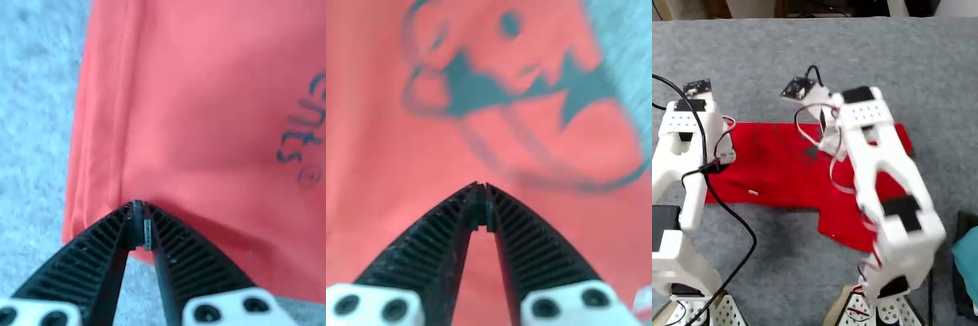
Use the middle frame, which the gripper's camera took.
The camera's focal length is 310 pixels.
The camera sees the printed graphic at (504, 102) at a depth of 0.145 m.
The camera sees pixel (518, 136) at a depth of 0.153 m.
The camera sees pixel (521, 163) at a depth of 0.159 m.
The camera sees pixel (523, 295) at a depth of 0.081 m.
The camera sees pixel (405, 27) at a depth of 0.133 m.
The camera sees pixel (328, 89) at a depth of 0.145 m.
